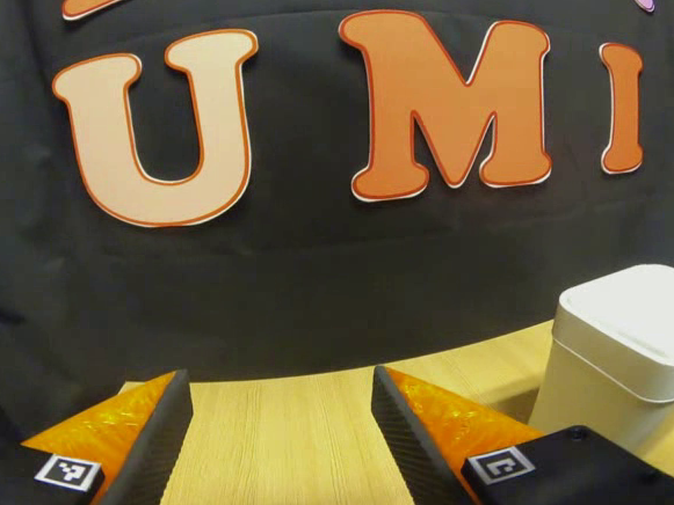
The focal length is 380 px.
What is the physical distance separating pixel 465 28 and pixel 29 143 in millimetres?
702

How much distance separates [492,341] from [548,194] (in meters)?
0.326

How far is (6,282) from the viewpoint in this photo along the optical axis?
0.427 m

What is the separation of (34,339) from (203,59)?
596 mm

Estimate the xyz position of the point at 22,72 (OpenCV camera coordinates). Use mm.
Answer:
(-480, -313, 353)

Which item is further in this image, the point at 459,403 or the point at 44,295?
the point at 44,295

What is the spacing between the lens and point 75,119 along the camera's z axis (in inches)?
15.75

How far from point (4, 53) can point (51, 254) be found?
39.9 centimetres

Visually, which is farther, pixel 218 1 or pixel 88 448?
pixel 218 1

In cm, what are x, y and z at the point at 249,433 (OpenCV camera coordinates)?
(-11.7, 31.5, 48.8)

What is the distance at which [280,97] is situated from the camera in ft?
1.443

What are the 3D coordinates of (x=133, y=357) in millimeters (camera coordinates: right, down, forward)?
(-342, 219, 554)

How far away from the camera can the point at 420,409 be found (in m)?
0.112

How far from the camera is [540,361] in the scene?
601 millimetres

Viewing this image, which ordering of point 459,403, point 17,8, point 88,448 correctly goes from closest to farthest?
point 88,448 < point 459,403 < point 17,8

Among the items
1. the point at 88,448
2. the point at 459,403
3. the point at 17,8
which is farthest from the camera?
the point at 17,8

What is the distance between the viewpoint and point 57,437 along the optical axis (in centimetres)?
7.3

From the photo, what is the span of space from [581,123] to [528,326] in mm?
456

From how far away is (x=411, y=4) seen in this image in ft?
1.355

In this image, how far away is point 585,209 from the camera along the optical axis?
1.867 ft

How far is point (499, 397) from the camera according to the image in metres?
0.499

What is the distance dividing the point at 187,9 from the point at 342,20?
215 millimetres

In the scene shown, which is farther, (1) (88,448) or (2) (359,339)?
(2) (359,339)
